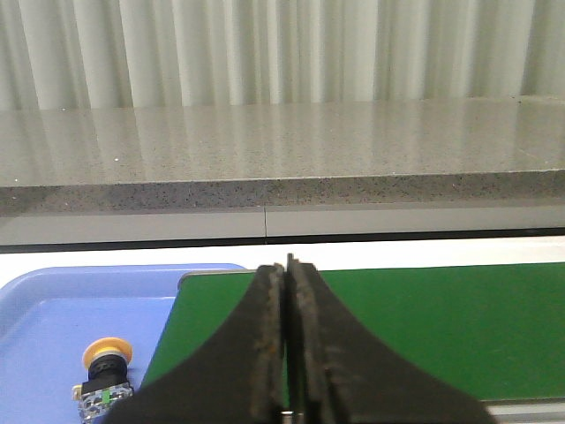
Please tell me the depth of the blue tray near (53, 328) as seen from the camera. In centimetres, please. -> 43.5
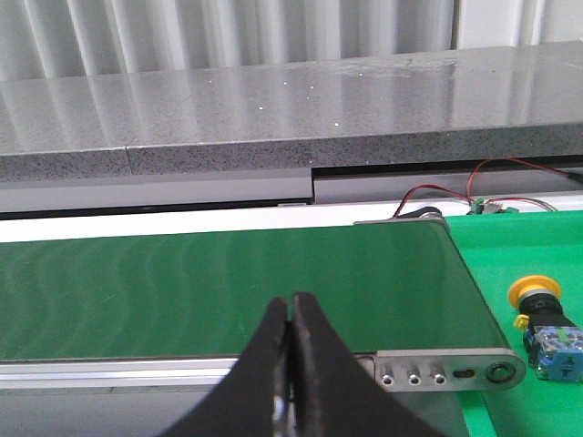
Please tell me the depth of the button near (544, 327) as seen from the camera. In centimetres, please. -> 31.6
